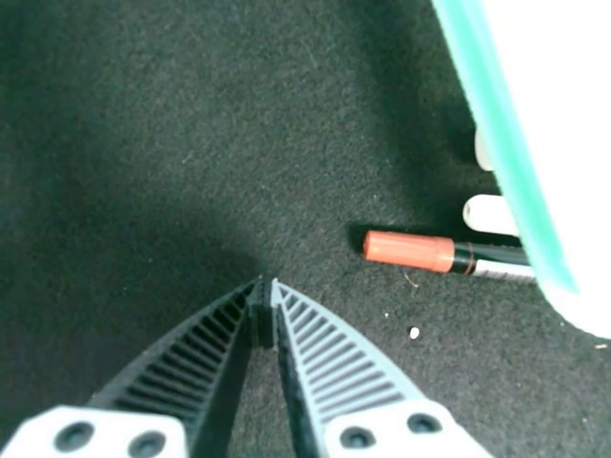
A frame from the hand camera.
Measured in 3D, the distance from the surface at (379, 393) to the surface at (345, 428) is 1.6 cm.
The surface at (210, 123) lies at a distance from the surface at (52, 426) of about 11.3 cm.
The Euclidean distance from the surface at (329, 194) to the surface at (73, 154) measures 9.7 cm.
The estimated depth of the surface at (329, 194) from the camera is 15.6 cm.
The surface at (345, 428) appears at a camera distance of 7.5 cm.
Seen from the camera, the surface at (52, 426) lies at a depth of 7.2 cm.
